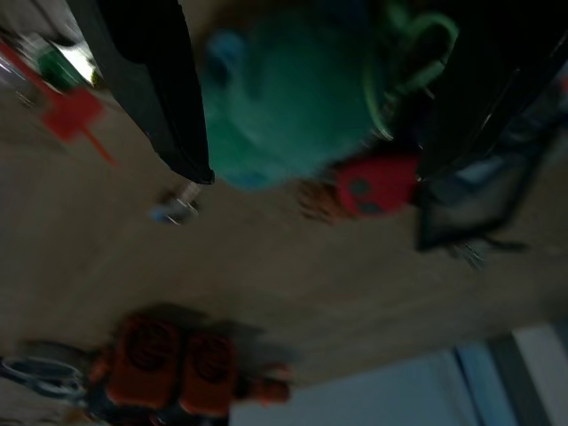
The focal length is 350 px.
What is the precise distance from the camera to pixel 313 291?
14.81 inches

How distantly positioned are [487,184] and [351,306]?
0.230 metres

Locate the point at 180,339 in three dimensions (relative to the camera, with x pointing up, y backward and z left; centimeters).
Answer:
(-14.8, -43.5, 12.7)

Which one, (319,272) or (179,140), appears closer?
(179,140)

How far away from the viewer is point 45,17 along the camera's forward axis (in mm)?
150

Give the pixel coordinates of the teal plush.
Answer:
(294, 116)

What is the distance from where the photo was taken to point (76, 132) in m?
0.199

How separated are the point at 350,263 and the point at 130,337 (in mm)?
260

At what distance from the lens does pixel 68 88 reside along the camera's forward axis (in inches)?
6.89

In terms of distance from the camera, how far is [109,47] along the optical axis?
63 mm

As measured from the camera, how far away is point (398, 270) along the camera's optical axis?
33.8cm

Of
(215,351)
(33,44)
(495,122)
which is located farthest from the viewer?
(215,351)

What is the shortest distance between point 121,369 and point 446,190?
363 millimetres

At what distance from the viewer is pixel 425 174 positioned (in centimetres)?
10.5

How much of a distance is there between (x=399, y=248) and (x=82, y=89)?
0.833ft

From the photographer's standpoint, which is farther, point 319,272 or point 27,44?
point 319,272

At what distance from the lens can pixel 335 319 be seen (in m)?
0.441

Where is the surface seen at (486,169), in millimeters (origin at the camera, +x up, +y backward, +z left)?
(29, -205, -120)
